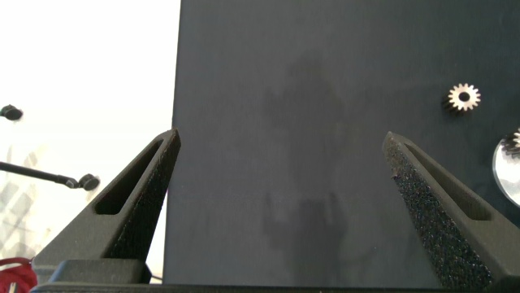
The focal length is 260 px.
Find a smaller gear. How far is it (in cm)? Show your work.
Location: (463, 98)
Opposite edges: (450, 91), (474, 107)
Span in pixels = sqrt((474 - 450)^2 + (107 - 91)^2) = 29 px
True span: about 4.1 cm
Distance = focal length * true span / span in pixels = 260 * 4.1 / 29 = 36.8 cm
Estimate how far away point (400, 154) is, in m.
0.11
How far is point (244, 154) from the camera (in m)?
0.47
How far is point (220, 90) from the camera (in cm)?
49.7
